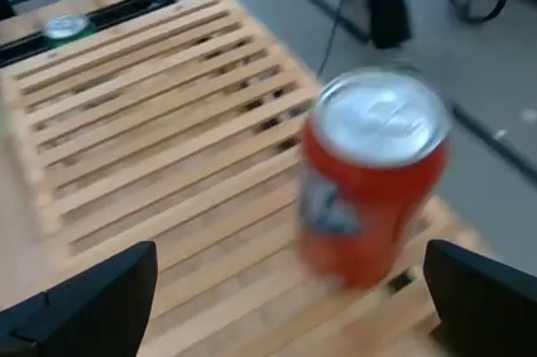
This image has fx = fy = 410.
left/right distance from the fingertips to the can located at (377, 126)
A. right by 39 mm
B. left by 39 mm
A. right by 39 mm
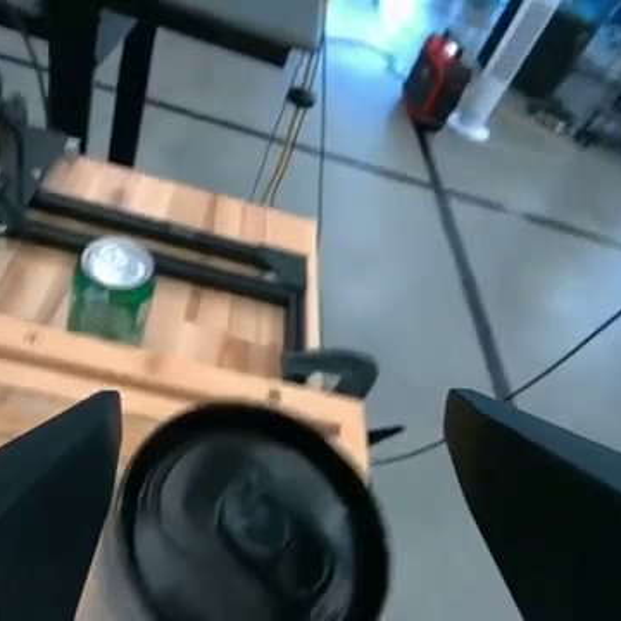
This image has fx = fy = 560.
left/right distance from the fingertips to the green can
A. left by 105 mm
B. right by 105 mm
A. left by 105 mm
